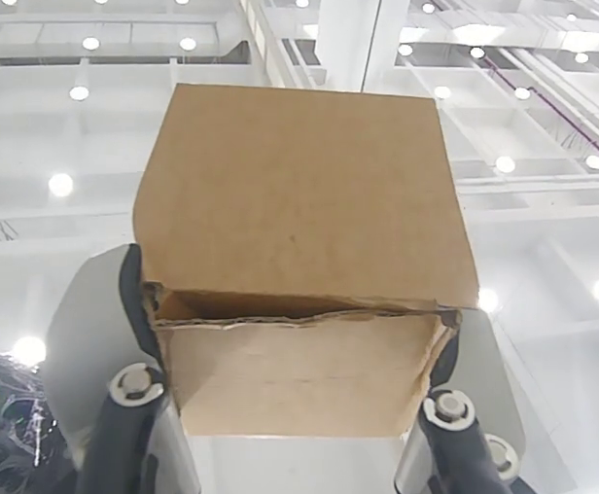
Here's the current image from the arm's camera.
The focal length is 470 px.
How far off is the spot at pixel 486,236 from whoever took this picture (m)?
approx. 7.644 meters
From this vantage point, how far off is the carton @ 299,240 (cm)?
approx. 10.4 centimeters
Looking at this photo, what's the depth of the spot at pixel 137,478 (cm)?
approx. 7.0 centimeters
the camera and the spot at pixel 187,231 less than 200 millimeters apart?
yes
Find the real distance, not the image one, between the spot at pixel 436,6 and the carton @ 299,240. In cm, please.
approx. 958.7 centimeters
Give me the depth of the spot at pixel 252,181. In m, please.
approx. 0.116 meters
